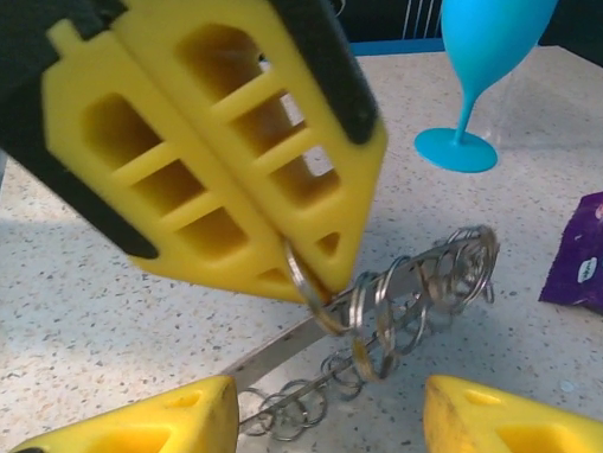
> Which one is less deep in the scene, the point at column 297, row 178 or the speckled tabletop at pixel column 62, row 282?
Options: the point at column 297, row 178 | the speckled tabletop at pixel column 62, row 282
the point at column 297, row 178
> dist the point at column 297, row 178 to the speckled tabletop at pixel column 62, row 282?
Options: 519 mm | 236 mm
236 mm
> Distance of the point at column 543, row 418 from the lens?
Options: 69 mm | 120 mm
69 mm
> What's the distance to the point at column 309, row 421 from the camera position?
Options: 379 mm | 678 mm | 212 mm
212 mm
